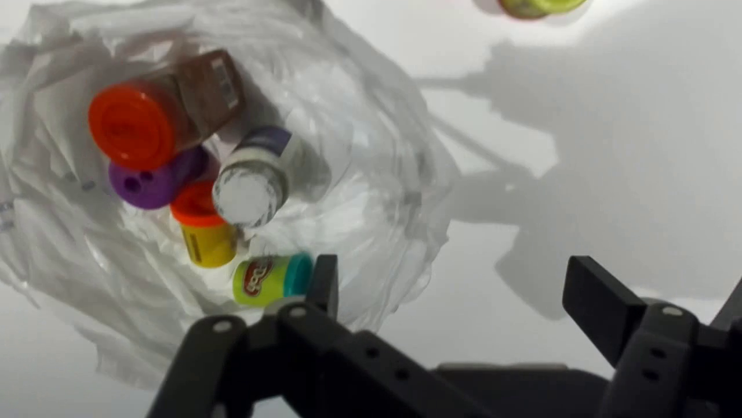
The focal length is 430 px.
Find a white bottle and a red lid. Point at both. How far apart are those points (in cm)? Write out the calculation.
White bottle: pixel (253, 184), depth ≈ 25.3 cm
Red lid: pixel (137, 121), depth ≈ 21.1 cm
Difference across the image ≈ 5.4 cm
Depth difference = 25.3 − 21.1 = 4.2 cm
Total distance = √(difference across the image² + depth difference²) = √(5.4² + 4.2²) = 6.8 cm
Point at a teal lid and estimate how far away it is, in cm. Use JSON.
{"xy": [297, 280], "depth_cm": 34.1}
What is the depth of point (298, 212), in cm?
34.6
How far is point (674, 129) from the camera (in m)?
0.31
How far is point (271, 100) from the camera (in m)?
0.31
